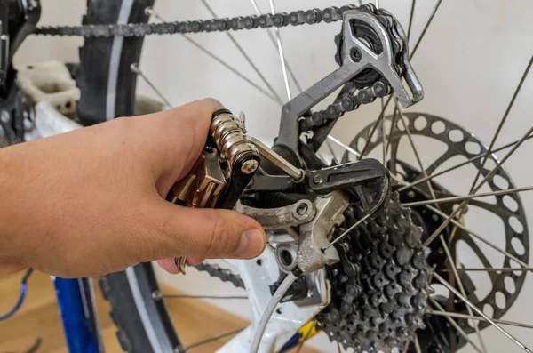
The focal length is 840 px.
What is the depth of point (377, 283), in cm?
51.3
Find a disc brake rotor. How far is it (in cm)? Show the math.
Position in the image: (432, 220)
Edges: (409, 113), (508, 308)
Span in the image = sqrt((508 - 409)^2 + (308 - 113)^2) = 219 px
Physical span: about 14.9 cm
Distance = focal length * physical span / span in the image = 840 * 14.9 / 219 = 57.2 cm
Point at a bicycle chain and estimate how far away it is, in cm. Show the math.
Position in the image: (264, 22)
Edges: (37, 28), (389, 92)
Span in the image = sqrt((389 - 37)^2 + (92 - 28)^2) = 358 px
Physical span: about 22.3 cm
Distance = focal length * physical span / span in the image = 840 * 22.3 / 358 = 52.3 cm
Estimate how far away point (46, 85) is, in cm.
71.6
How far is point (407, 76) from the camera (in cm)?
46.1
